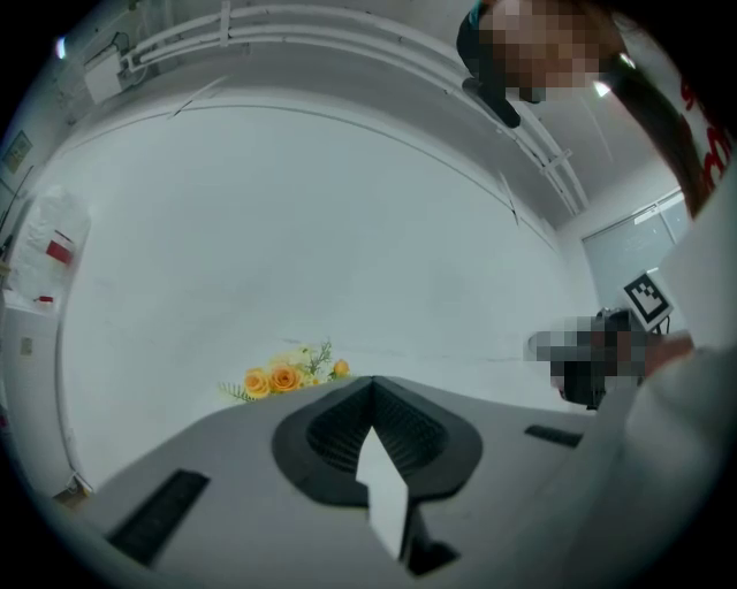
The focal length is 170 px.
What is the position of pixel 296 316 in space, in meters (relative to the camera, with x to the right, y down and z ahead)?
(-0.164, 0.054, 0.386)

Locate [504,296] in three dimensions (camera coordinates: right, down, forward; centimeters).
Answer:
(62.4, 1.2, 66.7)

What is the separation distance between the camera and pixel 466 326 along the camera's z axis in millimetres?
552

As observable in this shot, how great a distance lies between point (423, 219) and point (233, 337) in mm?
684

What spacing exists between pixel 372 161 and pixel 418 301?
1.859 ft

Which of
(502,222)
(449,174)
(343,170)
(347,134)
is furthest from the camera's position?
(502,222)

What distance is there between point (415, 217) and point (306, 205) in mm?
368

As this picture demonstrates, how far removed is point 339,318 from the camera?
419 mm

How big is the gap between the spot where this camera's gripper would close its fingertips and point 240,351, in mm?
369

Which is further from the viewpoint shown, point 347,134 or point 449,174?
point 449,174

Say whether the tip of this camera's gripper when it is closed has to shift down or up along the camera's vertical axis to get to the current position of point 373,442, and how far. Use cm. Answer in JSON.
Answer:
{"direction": "down", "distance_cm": 33.4}

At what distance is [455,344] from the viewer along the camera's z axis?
1.702 feet

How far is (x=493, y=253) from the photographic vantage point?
0.707 m

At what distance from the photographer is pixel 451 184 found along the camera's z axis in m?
0.730

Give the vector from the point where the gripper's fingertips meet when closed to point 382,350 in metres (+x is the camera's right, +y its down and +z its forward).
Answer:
(0.033, 0.095, 0.328)

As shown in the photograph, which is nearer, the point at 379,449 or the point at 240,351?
the point at 240,351

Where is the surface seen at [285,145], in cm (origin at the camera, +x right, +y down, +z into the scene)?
(-29.5, -53.5, 47.8)

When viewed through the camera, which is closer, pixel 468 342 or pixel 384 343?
pixel 384 343

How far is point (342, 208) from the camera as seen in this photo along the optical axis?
491 millimetres

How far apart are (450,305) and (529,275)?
0.741 meters

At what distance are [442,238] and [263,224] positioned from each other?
0.595m

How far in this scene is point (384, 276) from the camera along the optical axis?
0.487m

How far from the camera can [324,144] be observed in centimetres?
53.2

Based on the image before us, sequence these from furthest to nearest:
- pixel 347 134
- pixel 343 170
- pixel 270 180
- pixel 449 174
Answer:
pixel 449 174 > pixel 347 134 > pixel 343 170 > pixel 270 180

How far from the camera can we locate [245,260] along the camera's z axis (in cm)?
37.1

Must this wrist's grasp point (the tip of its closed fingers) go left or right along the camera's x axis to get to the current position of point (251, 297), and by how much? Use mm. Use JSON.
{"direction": "left", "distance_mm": 275}

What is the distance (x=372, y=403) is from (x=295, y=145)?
771 millimetres
